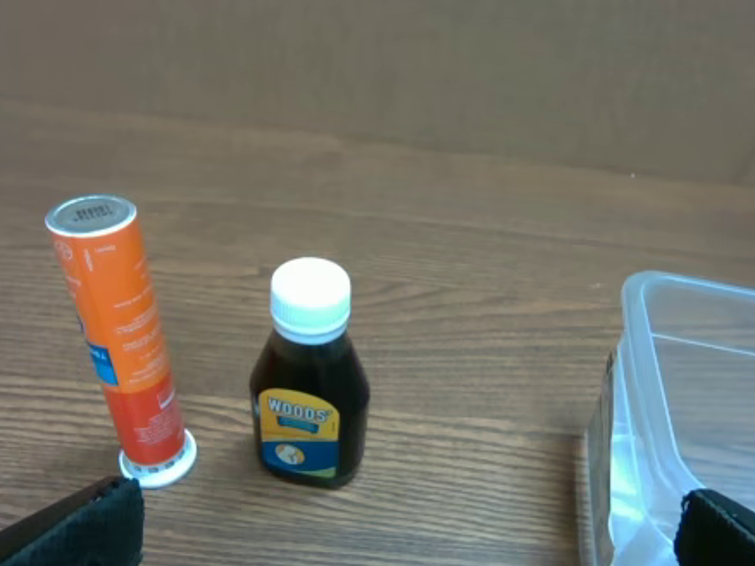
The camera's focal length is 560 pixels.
- Is the white cap located at <309, 304> still farther away than 6 cm along the line the tool tip is pointing? True or false?
- true
- In order to align with the white cap located at <309, 304>, should the arm translate left or right? Tell me briefly.
- Left for the white cap located at <309, 304>.
